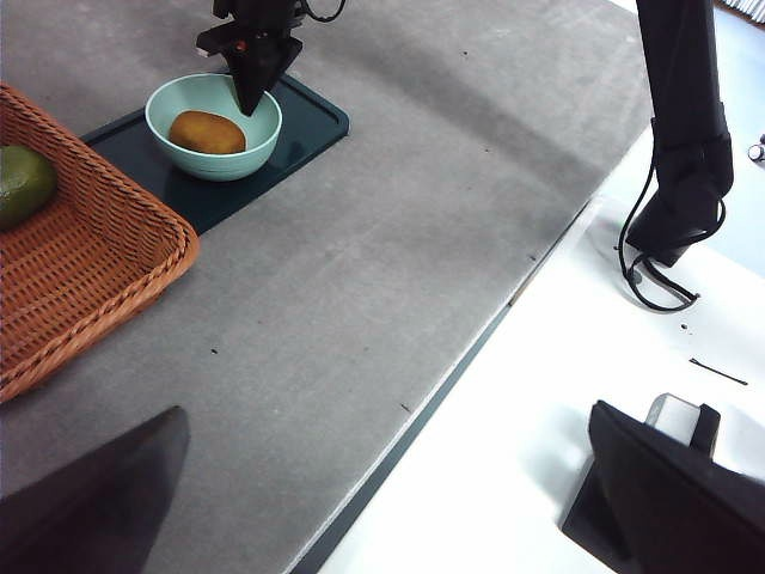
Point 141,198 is 6.6 cm above the table.
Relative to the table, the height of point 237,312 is 0.0 cm.
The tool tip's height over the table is 28.3 cm.
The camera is 39.9 cm above the table.
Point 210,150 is 4.1 cm above the table.
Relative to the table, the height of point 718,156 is 13.7 cm.
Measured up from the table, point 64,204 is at 1.5 cm.
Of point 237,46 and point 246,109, point 246,109 is lower.
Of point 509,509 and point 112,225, point 509,509 is lower.
